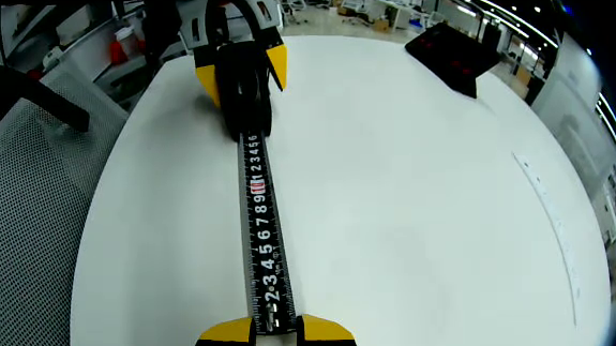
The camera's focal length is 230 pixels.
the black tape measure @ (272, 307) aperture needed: 1.0 inches
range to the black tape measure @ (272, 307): 4.7 inches
